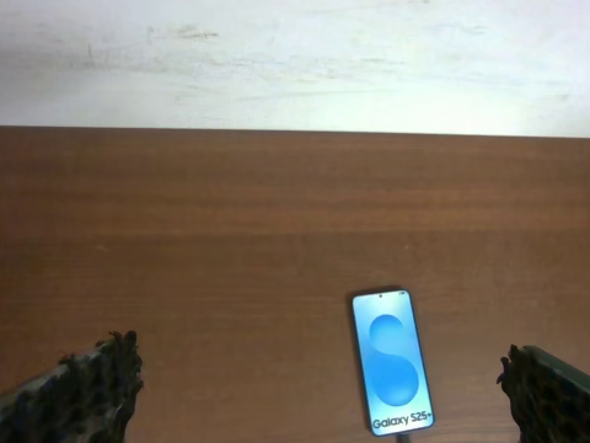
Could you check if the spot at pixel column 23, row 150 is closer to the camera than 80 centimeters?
yep
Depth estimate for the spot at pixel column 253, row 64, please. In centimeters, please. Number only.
43.4
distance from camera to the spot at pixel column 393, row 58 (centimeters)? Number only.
42.4
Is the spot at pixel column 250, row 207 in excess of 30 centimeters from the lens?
yep
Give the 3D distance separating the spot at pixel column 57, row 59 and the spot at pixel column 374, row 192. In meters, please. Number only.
0.389
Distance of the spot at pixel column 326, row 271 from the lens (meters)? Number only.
0.500
